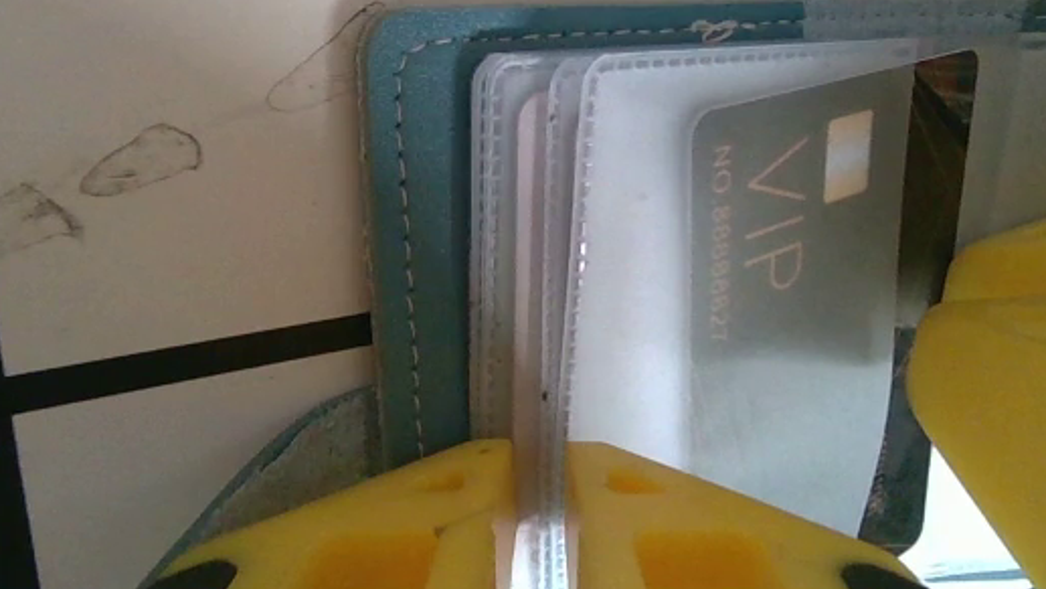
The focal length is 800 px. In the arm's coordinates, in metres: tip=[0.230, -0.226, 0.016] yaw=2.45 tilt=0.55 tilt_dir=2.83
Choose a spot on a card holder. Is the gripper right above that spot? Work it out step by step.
Card holder: at (417, 221)
Going straight down, the gripper lands at: (536, 478)
Error right in the picture: about -0.012 m
Error up in the picture: about 0.033 m
Picture right, in the arm's axes = (cos(yaw), sin(yaw)) = (cos(2.45), sin(2.45)) = (-0.770, 0.638)
Picture up, in the arm's axes = (-sin(yaw), cos(yaw)) = (-0.638, -0.770)
Move = error right * picture right + error up * picture up = -0.012 * (-0.770, 0.638) + 0.033 * (-0.638, -0.770) = (-0.012, -0.033) m
New position = tip + move = (0.230, -0.226) + (-0.012, -0.033) = (0.218, -0.259) m
Distance to move = sqrt((-0.012)^2 + (-0.033)^2) = 0.035 m
Lined up (within 0.02 m)? 0.035 >= 0.02, so no
